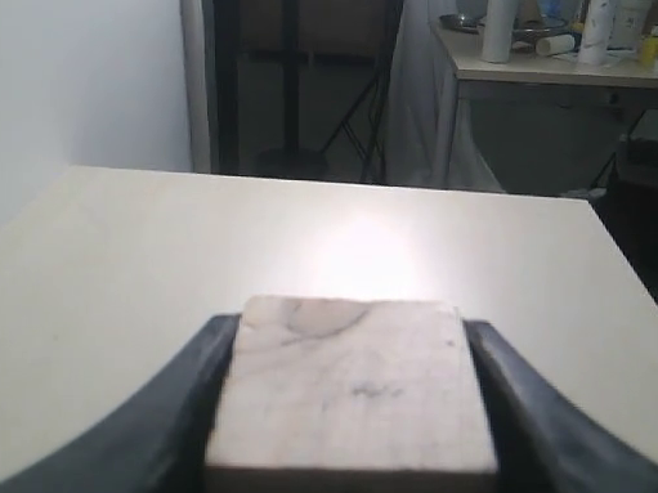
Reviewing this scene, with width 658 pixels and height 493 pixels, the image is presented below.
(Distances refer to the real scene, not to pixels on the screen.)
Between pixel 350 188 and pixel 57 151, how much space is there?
38.3cm

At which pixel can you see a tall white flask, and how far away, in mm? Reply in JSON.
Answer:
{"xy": [500, 12], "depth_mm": 1476}

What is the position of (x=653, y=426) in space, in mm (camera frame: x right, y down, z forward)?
(249, 137, 496)

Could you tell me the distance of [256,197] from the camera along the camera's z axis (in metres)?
0.807

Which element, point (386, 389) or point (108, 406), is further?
point (108, 406)

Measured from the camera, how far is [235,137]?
2.033 metres

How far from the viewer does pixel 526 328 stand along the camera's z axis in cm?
59.6

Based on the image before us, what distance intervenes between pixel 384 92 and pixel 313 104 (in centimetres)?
65.2

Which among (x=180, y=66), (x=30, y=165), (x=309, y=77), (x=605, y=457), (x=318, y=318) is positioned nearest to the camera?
(x=605, y=457)

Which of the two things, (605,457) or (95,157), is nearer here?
(605,457)

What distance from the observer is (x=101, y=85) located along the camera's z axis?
93.9cm

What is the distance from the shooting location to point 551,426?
0.079m

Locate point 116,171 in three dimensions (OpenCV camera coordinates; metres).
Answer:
(-0.284, -0.101, 0.855)

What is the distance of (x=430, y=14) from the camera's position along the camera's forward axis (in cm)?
208.0

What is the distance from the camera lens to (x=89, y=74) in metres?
0.896

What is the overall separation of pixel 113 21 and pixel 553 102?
1.047 metres

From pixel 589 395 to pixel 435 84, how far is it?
1.733 meters

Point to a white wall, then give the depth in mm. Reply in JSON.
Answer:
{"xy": [57, 44], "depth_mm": 800}

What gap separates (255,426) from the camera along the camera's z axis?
8.2 centimetres

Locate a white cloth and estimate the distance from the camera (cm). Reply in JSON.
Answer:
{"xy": [419, 58], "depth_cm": 218.0}
